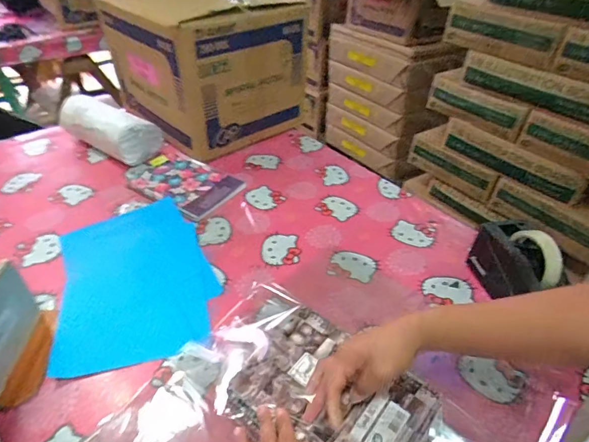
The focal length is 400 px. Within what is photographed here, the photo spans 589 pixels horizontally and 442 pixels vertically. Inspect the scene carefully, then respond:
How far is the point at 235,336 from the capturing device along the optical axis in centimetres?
54.2

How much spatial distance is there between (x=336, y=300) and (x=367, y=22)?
1721 millimetres

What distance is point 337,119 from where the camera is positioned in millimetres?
2337

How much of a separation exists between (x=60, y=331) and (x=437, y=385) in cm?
54.2

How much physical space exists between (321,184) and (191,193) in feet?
0.923

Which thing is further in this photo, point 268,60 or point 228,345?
point 268,60

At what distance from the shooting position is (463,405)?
1.654 ft

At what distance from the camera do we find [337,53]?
6.975 feet

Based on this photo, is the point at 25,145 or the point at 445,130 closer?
the point at 25,145

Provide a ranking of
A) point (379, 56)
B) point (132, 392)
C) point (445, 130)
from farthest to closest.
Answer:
1. point (379, 56)
2. point (445, 130)
3. point (132, 392)

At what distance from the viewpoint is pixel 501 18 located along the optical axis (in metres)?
1.348

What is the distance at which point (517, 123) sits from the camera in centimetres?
139.9

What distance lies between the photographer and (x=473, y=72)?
1.477 metres

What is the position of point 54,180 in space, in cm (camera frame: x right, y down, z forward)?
(-52.8, -8.9, 86.4)

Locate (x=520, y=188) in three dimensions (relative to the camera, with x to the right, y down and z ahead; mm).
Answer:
(829, -120, 1472)

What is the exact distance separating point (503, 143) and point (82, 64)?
1.751 metres

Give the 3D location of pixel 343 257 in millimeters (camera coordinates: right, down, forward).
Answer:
(87, 65, 707)

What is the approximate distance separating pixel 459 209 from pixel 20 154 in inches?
60.85

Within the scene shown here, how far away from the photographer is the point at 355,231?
2.499ft

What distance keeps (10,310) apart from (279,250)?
0.407 m

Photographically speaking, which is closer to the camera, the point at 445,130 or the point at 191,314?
the point at 191,314

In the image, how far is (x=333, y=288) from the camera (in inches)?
25.63

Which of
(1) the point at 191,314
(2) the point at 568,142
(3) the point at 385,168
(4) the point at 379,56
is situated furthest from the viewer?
(3) the point at 385,168
